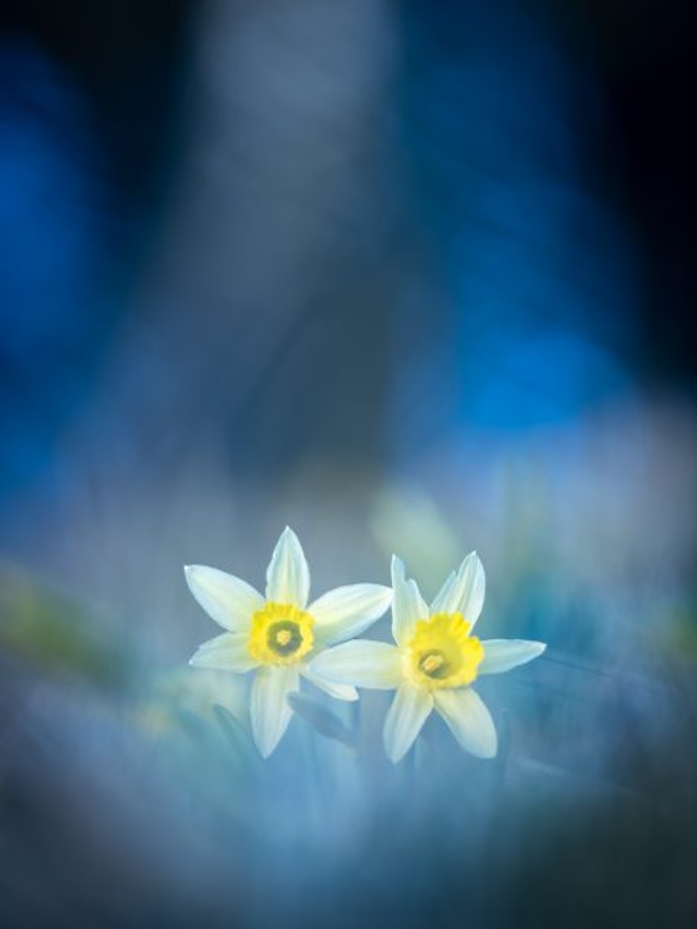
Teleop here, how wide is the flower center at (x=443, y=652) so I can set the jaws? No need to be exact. 24 mm.
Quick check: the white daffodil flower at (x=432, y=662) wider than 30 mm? Yes.
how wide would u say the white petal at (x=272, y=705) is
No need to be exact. 13 mm.
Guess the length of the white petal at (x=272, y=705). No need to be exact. 27 mm.
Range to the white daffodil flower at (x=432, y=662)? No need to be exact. 437 mm.
